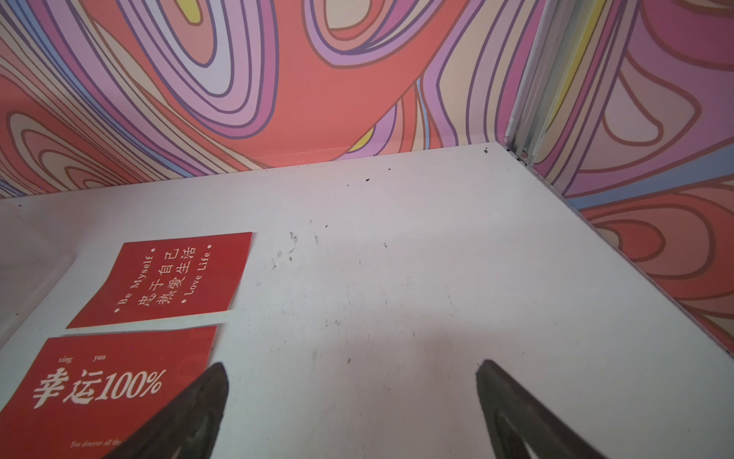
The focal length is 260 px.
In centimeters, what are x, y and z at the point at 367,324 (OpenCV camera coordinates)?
(1.0, 7.2, 20.7)

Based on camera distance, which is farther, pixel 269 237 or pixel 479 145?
pixel 479 145

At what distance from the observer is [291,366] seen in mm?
188

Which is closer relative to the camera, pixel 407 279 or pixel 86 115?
pixel 407 279

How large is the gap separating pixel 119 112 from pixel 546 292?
57.6 cm

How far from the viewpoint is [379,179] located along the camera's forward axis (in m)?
0.355

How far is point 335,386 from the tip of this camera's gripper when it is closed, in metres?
0.097

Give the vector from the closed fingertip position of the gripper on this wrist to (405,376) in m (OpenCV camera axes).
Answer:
(0.034, 0.044, 0.082)

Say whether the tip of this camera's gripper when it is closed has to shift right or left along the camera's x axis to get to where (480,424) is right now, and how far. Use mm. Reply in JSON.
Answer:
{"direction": "right", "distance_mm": 76}

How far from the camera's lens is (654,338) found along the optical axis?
0.180 meters

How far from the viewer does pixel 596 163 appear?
30.7 centimetres

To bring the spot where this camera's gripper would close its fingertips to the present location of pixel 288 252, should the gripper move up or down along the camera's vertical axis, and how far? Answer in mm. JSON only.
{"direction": "up", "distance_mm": 28}

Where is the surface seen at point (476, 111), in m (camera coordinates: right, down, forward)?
(0.192, -0.171, 0.401)

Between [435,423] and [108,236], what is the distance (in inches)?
15.77

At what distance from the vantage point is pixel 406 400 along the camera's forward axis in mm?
167

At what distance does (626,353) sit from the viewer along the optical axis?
0.175m

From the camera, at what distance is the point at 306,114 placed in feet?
1.294

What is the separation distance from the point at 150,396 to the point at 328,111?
36.4cm

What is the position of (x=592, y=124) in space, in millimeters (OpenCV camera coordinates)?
(286, -116, 308)

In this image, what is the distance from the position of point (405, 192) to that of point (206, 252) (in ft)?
0.797

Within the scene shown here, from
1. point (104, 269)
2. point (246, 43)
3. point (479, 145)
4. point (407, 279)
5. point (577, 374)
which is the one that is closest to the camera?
point (577, 374)

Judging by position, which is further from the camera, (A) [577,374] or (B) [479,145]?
(B) [479,145]

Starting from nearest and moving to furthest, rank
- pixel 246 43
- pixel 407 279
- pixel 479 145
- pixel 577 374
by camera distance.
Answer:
pixel 577 374 → pixel 407 279 → pixel 246 43 → pixel 479 145

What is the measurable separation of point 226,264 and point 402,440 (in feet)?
0.709

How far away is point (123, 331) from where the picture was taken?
0.221m

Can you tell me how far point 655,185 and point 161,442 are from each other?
394 millimetres

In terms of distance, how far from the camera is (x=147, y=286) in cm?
25.7
